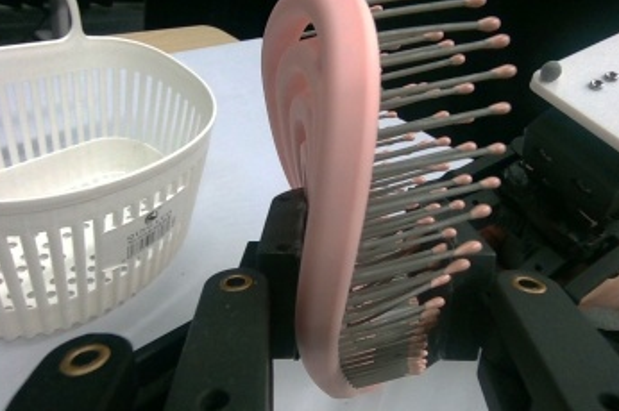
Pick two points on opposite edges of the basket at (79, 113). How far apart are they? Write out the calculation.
Real size: about 16.7 cm
Opposite edges: (79, 15), (79, 322)
Apparent size = 322 - 15 = 307 px
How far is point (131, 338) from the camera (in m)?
0.210
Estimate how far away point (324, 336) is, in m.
0.070
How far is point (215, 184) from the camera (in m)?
0.323
